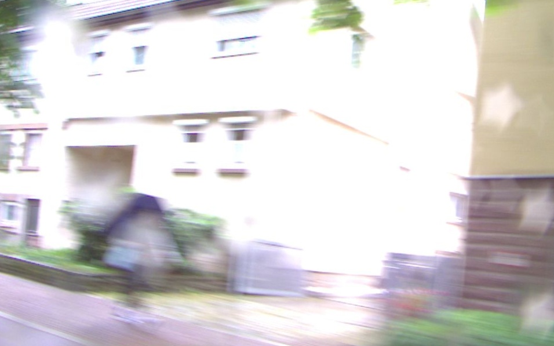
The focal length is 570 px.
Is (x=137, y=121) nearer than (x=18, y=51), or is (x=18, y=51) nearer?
(x=18, y=51)

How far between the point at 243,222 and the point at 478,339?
27.3 feet

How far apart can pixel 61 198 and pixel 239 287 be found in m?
8.11

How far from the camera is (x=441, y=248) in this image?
59.1 ft

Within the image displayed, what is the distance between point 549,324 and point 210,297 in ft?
22.7

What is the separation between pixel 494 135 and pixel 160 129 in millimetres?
9886

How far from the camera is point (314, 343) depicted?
25.1 ft

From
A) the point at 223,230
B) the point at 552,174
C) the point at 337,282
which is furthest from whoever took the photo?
the point at 337,282

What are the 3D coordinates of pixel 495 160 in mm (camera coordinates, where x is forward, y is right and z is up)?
(8366, 3299, 215)

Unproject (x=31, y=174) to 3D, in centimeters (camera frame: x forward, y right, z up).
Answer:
(1912, -735, -16)

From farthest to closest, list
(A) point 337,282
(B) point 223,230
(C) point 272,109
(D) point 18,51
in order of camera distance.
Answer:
(A) point 337,282 > (C) point 272,109 > (B) point 223,230 > (D) point 18,51

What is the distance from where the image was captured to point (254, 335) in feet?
26.1

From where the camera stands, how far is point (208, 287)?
12013 mm

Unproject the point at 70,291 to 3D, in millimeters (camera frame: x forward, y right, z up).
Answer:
(10416, -3490, -2001)

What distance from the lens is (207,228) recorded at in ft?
39.3

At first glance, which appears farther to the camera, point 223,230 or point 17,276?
point 223,230

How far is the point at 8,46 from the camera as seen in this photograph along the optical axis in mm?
10267

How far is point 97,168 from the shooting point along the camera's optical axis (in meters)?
19.1

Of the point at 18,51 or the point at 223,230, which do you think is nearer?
the point at 18,51

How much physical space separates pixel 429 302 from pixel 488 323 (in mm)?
937

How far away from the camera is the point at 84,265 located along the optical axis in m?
11.6

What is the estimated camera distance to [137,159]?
20.0 m

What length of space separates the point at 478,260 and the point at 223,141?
7.91m
